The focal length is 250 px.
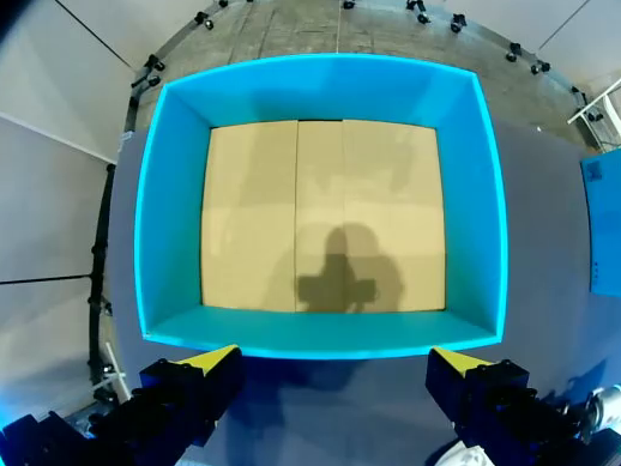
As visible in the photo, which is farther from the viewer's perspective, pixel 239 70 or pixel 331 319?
pixel 331 319

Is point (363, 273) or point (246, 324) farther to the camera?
point (363, 273)

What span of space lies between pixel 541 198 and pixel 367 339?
1.350 ft

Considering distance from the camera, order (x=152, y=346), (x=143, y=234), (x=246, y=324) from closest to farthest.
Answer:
(x=143, y=234) → (x=246, y=324) → (x=152, y=346)

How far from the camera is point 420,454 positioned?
0.294 metres

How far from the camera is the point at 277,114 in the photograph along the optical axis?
341 mm

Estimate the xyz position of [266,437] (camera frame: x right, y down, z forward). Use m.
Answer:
(-0.086, 0.345, 0.324)

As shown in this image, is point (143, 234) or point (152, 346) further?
point (152, 346)

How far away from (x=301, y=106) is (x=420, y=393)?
46.2 centimetres

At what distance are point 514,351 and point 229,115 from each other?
60.6 centimetres

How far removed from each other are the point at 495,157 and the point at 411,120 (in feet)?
0.530

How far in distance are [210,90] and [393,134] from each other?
0.862ft

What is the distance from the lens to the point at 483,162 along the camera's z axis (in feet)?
0.706

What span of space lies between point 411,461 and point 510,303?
34.3 centimetres

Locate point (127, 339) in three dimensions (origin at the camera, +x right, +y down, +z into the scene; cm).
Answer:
(-36.1, 19.2, 36.4)

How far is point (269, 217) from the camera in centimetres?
34.9

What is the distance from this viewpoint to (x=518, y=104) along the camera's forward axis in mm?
1089

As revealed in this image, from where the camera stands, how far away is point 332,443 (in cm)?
31.4

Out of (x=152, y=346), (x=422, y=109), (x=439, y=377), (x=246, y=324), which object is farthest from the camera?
(x=152, y=346)

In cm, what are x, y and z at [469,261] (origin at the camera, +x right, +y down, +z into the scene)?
(18.5, 3.1, 25.4)

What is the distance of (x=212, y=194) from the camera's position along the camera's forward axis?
14.16 inches

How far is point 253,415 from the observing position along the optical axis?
33.0 cm

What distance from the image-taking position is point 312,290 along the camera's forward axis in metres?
0.335
